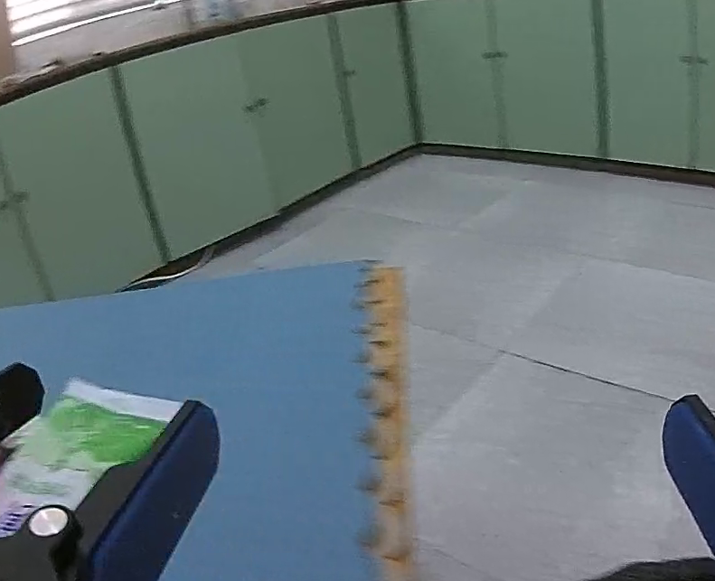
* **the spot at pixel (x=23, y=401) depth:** 16.0 centimetres
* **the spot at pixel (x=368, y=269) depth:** 51.9 centimetres
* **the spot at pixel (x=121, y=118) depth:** 159.8 centimetres
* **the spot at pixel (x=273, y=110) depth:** 198.6 centimetres
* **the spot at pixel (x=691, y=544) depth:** 66.9 centimetres
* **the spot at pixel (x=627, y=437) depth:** 89.5 centimetres
